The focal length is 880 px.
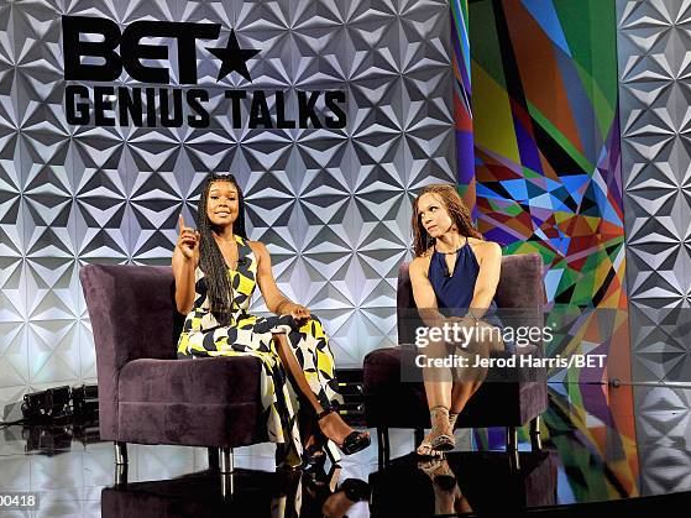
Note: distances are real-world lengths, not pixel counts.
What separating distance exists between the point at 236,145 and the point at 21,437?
2.89 metres

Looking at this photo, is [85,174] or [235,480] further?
[85,174]

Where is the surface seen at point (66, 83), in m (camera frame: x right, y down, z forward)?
(-2.15, -1.35, 6.77)

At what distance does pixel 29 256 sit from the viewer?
657 cm

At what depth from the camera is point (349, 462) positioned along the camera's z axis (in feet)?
12.8

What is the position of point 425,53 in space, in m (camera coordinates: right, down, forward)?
(0.66, -1.69, 7.27)

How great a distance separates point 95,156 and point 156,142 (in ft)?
1.60

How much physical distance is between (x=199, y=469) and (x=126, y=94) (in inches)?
152

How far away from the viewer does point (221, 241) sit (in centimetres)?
422

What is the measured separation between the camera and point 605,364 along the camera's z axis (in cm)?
734

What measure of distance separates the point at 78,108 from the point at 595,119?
4.18 metres

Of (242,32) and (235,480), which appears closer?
(235,480)

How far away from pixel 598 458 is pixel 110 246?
433 cm

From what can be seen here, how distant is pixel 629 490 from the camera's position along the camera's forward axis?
10.2 feet

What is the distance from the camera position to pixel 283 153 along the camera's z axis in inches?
286

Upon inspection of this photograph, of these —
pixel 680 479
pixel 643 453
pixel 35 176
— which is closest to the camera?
pixel 680 479

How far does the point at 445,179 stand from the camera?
23.7ft

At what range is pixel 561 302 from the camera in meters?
7.48

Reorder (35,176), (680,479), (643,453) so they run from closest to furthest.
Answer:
(680,479)
(643,453)
(35,176)

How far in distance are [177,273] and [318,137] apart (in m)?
3.50

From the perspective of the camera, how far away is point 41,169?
664 cm

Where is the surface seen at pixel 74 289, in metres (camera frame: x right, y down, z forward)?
(-2.08, 0.24, 6.76)
